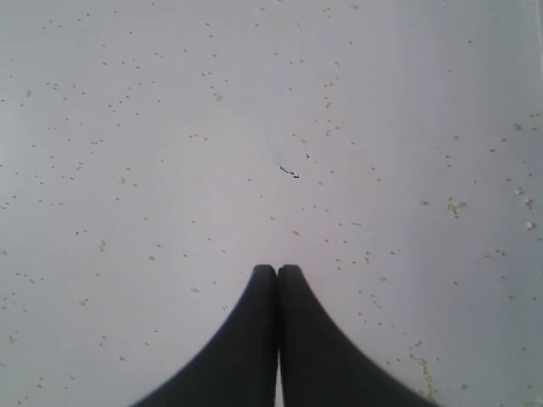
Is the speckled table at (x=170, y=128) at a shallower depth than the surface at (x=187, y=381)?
No.

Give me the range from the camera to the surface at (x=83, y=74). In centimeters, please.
Somewhere near 32.7 centimeters.

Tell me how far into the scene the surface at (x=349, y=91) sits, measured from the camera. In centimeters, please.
I'd estimate 27.9 centimeters.

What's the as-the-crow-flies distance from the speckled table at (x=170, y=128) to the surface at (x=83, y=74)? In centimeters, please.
It's about 8.6 centimeters.

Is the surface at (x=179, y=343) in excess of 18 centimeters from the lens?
Yes.

